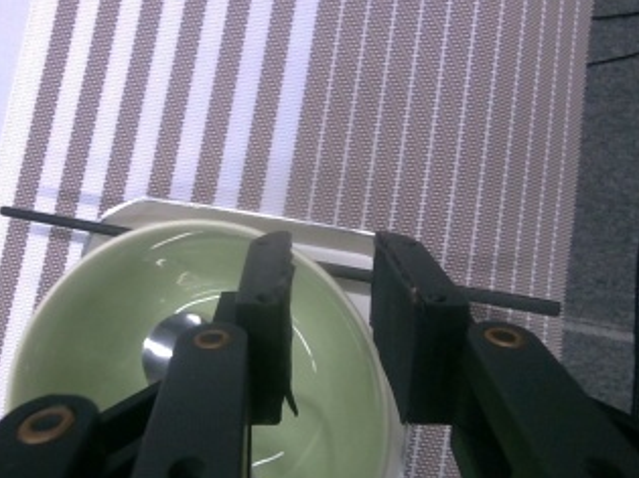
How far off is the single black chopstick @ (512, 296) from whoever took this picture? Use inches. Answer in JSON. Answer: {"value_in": 7.0}
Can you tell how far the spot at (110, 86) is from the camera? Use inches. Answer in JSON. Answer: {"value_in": 8.5}
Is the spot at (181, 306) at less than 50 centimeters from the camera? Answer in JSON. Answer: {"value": true}
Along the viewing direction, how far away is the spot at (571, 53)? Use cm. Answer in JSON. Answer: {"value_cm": 23.7}
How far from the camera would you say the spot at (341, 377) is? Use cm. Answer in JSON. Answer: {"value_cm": 17.0}
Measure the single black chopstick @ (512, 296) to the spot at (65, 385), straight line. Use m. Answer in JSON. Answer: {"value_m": 0.172}
